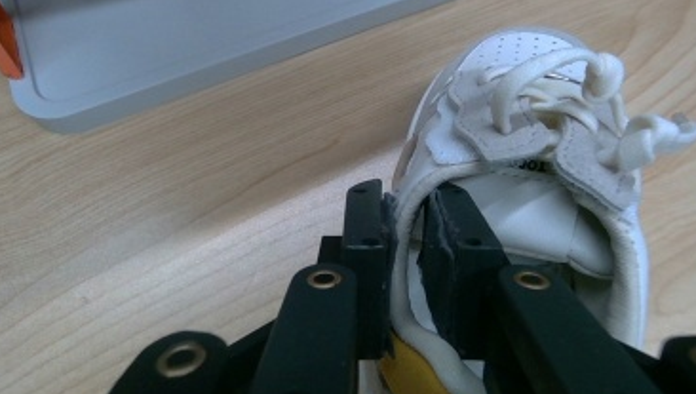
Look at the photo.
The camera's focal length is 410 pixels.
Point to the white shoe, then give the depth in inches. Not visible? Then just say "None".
column 531, row 141, 3.7in

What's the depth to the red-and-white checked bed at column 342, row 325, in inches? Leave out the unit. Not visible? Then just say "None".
None

